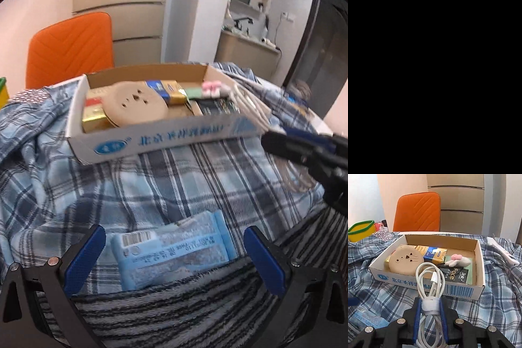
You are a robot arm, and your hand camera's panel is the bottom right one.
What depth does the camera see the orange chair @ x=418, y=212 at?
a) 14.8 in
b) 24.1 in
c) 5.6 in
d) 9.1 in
b)
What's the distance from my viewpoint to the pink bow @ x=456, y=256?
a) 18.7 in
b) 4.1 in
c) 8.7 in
c)
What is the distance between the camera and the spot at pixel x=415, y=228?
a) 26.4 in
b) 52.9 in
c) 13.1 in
a)
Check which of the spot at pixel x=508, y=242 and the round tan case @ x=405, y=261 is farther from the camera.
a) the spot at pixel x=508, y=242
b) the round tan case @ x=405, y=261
a)
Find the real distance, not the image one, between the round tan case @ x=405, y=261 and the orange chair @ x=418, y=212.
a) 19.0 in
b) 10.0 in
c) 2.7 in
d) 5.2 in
a)
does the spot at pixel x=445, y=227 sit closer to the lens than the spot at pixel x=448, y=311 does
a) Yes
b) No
b)
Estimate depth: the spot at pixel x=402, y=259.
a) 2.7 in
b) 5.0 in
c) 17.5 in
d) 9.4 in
d)
